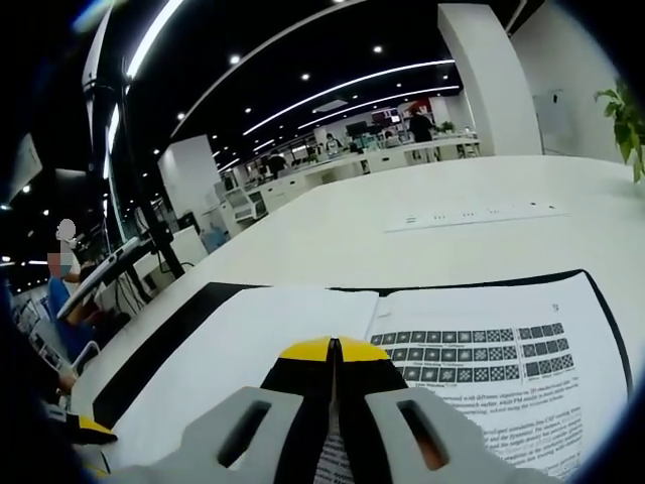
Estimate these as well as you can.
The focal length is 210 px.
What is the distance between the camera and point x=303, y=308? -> It's 17.5 cm away.
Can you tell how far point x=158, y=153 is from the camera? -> That's 317.2 cm.
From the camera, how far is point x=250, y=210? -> Maybe 291.9 cm.
